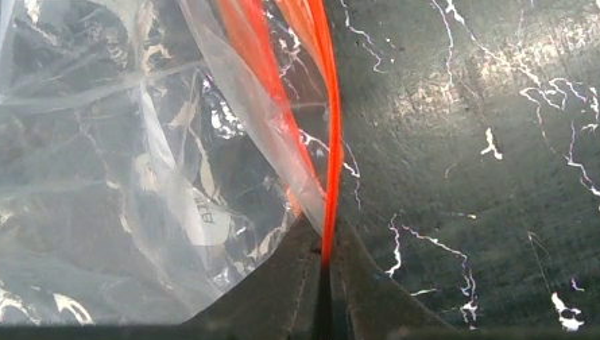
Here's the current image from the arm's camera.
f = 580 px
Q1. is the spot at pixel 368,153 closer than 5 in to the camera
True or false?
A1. false

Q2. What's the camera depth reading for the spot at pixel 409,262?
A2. around 11.2 in

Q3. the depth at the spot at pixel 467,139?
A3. around 10.3 in

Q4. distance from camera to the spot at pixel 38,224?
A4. around 11.6 in

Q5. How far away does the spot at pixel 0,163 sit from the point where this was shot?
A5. around 11.2 in

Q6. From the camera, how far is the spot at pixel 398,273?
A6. around 11.3 in

